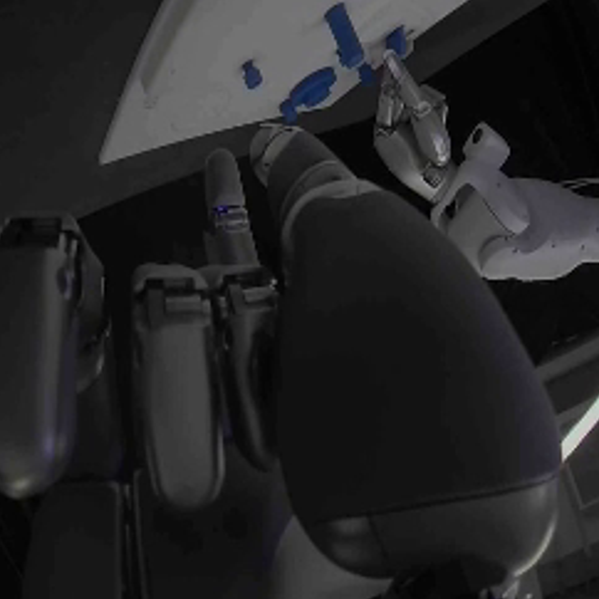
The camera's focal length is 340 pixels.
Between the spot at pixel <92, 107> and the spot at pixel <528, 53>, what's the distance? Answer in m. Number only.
1.335
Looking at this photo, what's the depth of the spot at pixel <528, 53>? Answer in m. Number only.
0.883
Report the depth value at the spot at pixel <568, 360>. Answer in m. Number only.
2.060
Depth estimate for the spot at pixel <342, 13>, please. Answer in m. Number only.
0.201
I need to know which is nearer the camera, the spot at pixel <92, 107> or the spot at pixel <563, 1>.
spot at pixel <92, 107>
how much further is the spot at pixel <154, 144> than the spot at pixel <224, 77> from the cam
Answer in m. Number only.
0.077
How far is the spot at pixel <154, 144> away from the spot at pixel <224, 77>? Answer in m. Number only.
0.119
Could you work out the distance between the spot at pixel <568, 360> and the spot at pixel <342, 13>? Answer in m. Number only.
2.804
